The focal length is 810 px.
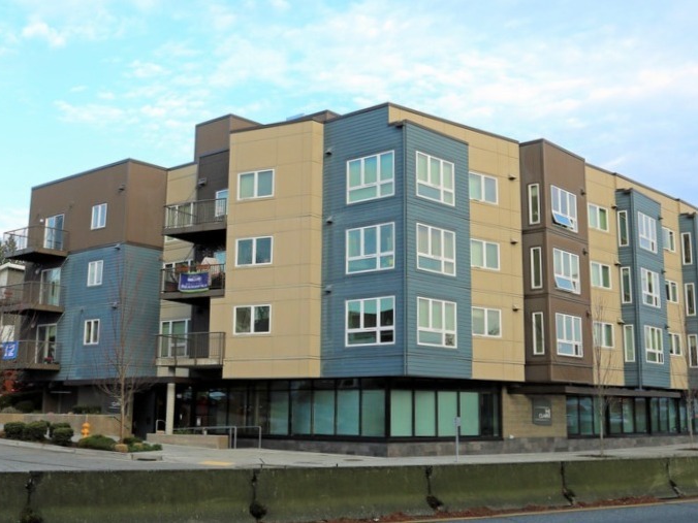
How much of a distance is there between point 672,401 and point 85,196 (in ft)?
103

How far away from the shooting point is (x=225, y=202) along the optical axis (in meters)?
33.9

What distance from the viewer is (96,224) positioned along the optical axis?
3801 centimetres

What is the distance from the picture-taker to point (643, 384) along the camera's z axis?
1471 inches

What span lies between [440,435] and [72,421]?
1539cm

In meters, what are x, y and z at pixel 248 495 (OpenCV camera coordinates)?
(-1.51, 3.51, 12.12)

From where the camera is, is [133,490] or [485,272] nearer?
[133,490]

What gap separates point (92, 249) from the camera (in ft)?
124

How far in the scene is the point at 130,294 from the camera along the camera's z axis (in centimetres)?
3618

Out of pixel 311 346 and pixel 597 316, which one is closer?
pixel 311 346

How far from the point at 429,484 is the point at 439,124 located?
20.3 m

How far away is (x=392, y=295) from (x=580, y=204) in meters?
12.0

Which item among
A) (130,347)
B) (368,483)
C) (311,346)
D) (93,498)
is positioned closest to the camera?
(93,498)

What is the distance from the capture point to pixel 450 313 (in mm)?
29693

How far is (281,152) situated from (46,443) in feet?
44.2

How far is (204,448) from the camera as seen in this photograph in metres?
29.4

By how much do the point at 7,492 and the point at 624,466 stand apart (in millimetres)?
11719

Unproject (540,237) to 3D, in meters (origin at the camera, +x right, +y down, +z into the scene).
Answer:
(7.88, -0.98, 33.06)

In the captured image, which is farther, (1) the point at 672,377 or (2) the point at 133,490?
(1) the point at 672,377

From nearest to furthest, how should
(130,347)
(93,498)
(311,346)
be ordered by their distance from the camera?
(93,498) < (311,346) < (130,347)

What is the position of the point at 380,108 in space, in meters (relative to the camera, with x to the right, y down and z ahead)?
(1.17, -5.68, 29.98)

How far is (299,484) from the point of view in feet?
41.4

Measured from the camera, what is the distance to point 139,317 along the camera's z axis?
36300 mm
